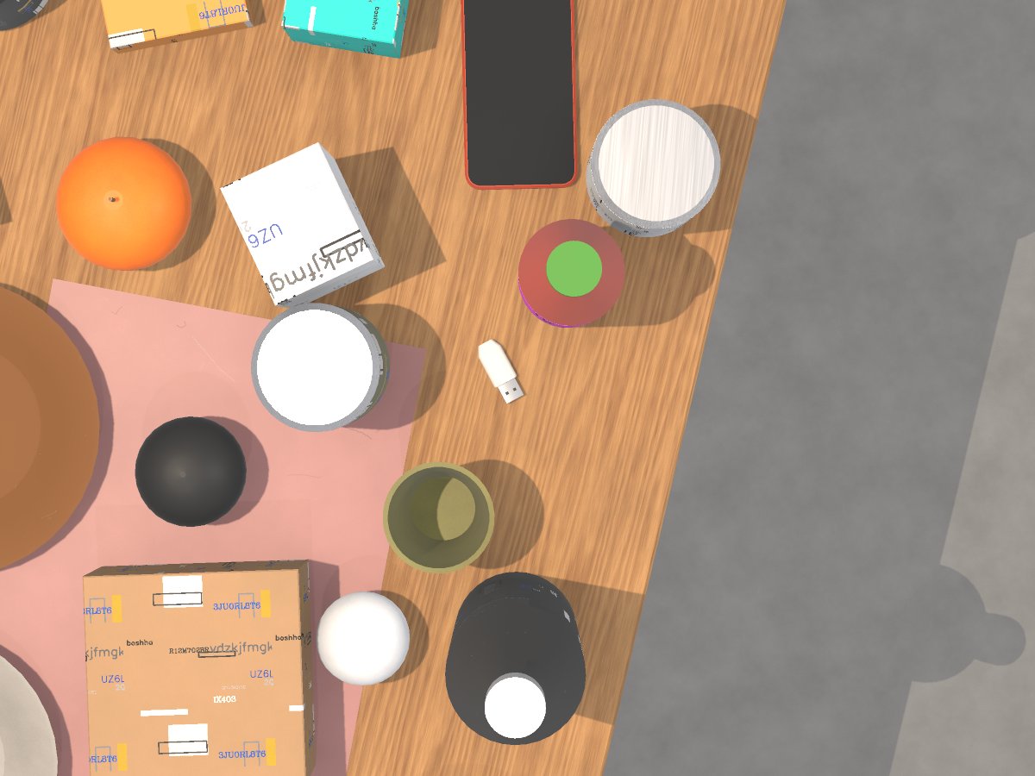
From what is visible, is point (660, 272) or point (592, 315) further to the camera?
point (660, 272)

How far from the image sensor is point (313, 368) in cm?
132.4

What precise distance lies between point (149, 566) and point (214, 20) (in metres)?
0.34

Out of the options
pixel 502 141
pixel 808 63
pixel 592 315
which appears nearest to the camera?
pixel 592 315

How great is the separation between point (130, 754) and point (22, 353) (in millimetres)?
255

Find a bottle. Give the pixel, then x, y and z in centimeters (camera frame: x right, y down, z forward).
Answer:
(570, 273), at (2.8, -6.1, 124.5)

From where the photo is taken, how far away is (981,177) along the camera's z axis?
2.33 meters

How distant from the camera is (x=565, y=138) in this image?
1.42 meters

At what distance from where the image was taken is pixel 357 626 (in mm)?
1382

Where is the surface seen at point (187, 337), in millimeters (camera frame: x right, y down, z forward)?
(-204, -31, 1434)

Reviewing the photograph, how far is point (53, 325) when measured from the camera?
1411mm

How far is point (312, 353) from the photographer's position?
4.343 feet

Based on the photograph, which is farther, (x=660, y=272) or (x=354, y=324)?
(x=660, y=272)

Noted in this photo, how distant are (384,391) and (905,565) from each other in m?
1.04

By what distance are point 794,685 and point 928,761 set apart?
0.15 metres

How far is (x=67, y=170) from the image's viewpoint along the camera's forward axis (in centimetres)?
137.8

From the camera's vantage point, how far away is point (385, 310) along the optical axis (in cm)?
143.4

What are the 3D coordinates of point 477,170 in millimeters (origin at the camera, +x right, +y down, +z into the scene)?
(-25, -134, 1424)
